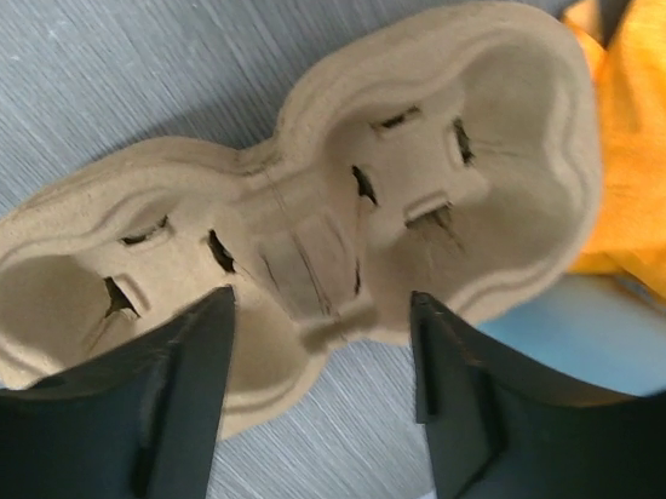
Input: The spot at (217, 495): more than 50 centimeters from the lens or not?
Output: No.
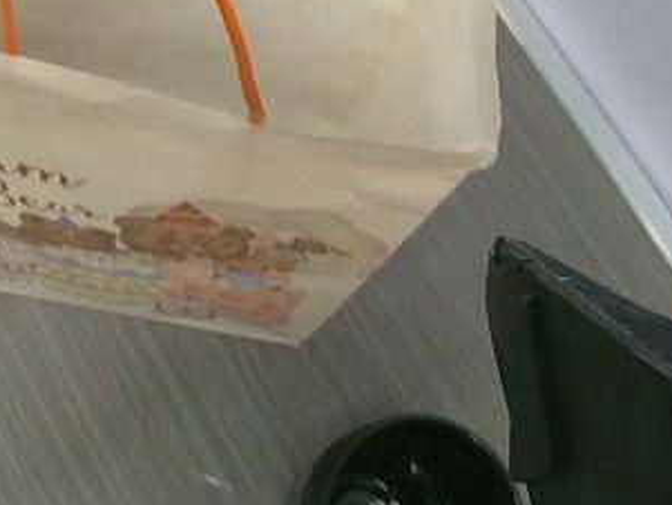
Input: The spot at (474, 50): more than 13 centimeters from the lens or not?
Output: Yes.
